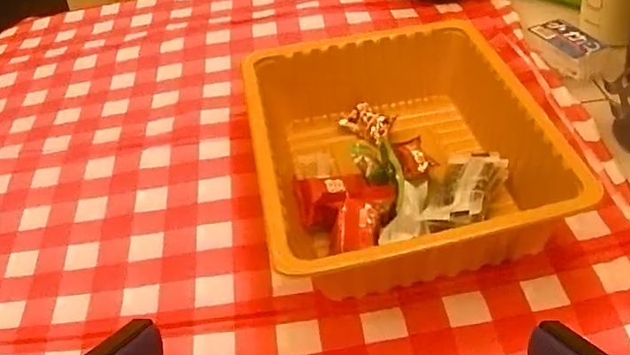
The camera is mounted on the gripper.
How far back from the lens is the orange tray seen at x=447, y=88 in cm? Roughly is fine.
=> 61
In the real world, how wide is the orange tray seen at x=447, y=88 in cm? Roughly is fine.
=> 21
